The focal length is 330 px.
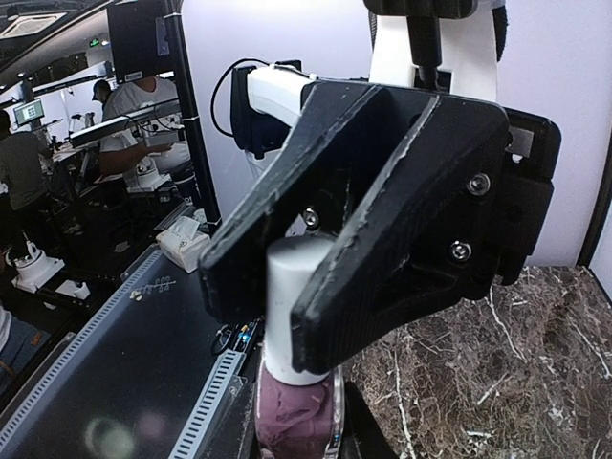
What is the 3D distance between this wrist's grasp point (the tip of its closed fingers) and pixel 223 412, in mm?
448

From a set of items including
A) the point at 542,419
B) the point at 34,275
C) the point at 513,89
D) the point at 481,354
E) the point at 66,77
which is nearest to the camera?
the point at 542,419

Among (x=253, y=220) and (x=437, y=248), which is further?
(x=437, y=248)

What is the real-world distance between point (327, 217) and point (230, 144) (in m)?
0.695

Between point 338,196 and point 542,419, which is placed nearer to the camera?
point 338,196

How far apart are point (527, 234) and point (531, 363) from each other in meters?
0.536

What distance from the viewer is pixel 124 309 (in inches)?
27.28

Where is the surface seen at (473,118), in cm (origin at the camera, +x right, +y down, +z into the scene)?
(4.5, -2.8, 7.2)

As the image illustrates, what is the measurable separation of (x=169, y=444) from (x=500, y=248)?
51.7cm

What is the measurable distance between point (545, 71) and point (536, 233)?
0.684m

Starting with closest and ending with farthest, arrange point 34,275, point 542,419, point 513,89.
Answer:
point 542,419
point 513,89
point 34,275

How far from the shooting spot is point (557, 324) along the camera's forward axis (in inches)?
19.40

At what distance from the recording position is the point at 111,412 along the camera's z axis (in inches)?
17.72

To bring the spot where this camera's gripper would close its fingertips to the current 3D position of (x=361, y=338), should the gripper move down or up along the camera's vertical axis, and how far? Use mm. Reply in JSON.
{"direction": "up", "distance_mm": 32}

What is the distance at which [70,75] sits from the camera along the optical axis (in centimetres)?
328.7

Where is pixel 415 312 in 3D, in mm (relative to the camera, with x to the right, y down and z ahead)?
(30, 21, 77)

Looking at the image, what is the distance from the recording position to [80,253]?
8.266 feet

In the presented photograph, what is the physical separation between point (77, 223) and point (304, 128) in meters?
3.739

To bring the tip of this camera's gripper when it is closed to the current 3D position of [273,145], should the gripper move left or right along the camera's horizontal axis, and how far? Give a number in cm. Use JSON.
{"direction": "left", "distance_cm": 3.4}

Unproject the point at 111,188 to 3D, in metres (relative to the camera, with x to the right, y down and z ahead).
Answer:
(-2.018, -0.449, 3.161)

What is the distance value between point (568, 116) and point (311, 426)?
0.806m

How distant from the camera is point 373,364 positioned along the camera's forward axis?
51.2cm

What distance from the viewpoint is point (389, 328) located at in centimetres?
6.9

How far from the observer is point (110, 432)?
0.415 metres

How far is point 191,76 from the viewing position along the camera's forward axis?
2.232 feet

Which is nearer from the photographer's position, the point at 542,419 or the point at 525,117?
the point at 525,117

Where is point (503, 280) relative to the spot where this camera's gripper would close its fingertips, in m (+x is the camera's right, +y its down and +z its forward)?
(0.078, -0.033, 0.014)
